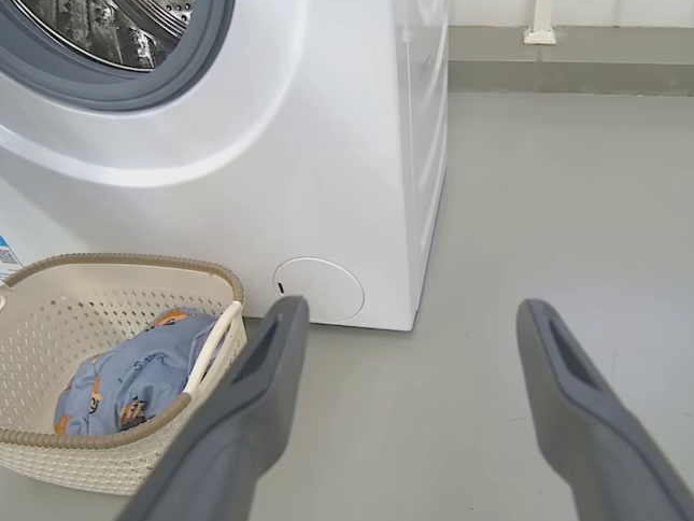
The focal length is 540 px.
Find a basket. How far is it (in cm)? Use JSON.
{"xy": [82, 300], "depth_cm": 61.5}
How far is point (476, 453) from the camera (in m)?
0.52
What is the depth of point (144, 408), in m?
0.47
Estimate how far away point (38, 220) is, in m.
0.61
